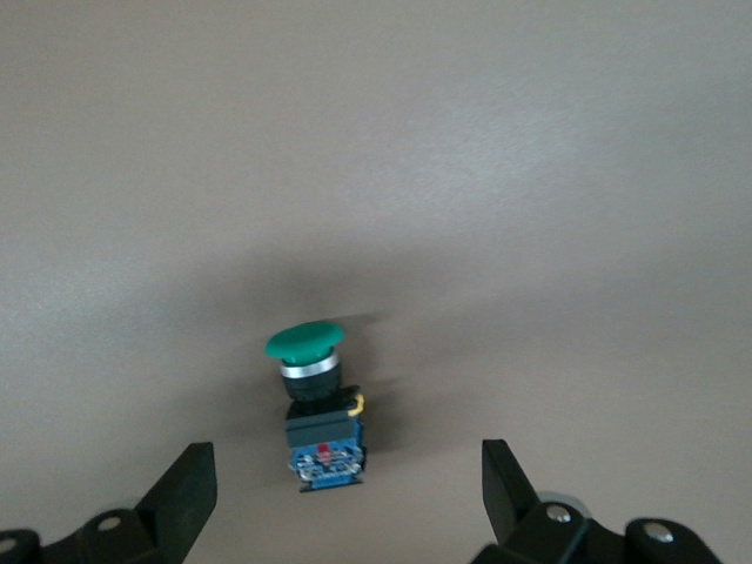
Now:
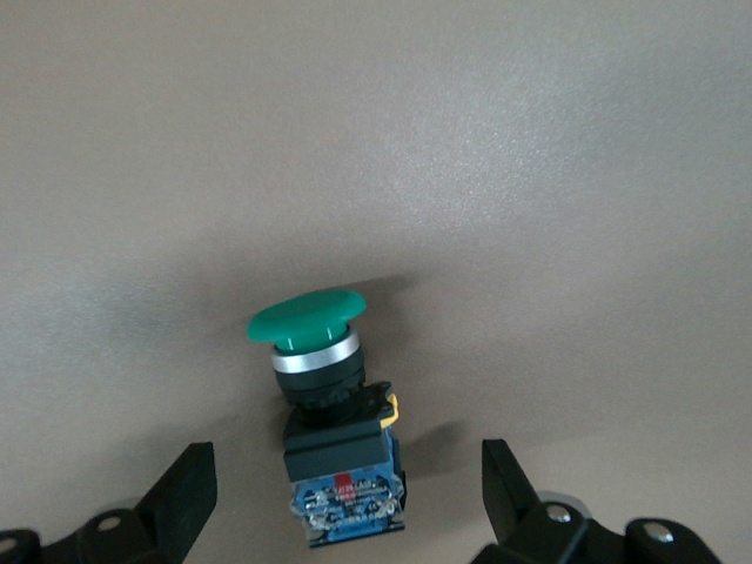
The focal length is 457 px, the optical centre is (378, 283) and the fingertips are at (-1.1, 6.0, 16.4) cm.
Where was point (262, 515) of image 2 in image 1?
[267, 471]
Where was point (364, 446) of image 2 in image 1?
[337, 427]
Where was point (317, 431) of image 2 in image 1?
[307, 416]
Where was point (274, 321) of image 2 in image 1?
[282, 344]
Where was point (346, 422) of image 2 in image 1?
[326, 410]
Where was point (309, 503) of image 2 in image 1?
[300, 462]
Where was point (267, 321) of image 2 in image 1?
[277, 344]
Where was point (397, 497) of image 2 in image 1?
[359, 462]
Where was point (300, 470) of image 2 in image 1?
[295, 441]
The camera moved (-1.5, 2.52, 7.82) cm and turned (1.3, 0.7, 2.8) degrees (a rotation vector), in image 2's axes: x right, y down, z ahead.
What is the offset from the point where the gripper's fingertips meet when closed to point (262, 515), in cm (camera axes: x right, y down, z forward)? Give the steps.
Same point in image 1: (267, 471)
Lens distortion: small
Corrected for the turn = (267, 471) rotated by (-1.3, -0.7, -2.8) degrees = (270, 489)
Disparity in y = 489 − 515 = -26 px
Pixels from centre = 489 − 283 = 206 px
Depth = (focal length × move down − pixels from centre × move ahead) / disparity = (457 × 2.52 − 206 × 7.82) / (-26) = (1151.64 − 1610.92) / (-26) = -459.28 / (-26) = 17.7 cm
Right of the camera ≈ -4.6 cm
Down from the camera ≈ 9.1 cm
Offset = (right, down, depth) − fingertips = (-4.6, 9.1, 17.7) − (-1.1, 6.0, 16.4) = (-3.5, 3.1, 1.3) cm
Is that point where the fingertips would close? no
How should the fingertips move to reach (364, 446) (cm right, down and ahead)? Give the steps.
Same point in image 1: (337, 427)
Lens distortion: small
Corrected for the turn = (337, 427) rotated by (-1.3, -0.7, -2.8) degrees = (338, 441)
Disparity in x = 338 − 364 = -26 px
Pixels from centre = 338 − 378 = -40 px
Depth = (focal length × move right − pixels from centre × move ahead) / disparity = (457 × (-1.5) − (-40) × 7.82) / (-26) = (-685.5 − (-312.8)) / (-26) = -372.7 / (-26) = 14.3 cm
Right of the camera = (x − centre x) × depth / focal length = (364 − 378) × 14.3 / 457 = -0.4 cm
Down from the camera = (y − centre y) × depth / focal length = (446 − 283) × 14.3 / 457 = 5.1 cm
Offset = (right, down, depth) − fingertips = (-0.4, 5.1, 14.3) − (-1.1, 6.0, 16.4) = (0.7, -0.9, -2.1) cm
Is that point where the fingertips would close? maybe
